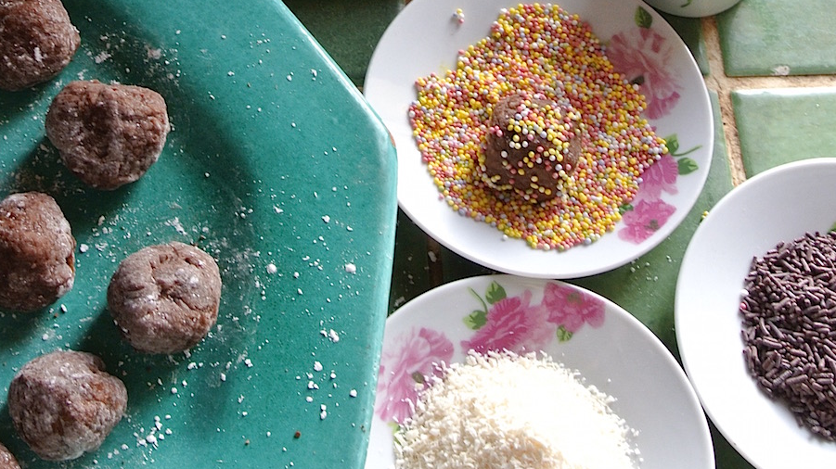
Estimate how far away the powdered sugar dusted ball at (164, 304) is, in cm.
44.8
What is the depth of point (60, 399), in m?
0.44
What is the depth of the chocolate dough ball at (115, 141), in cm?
46.4
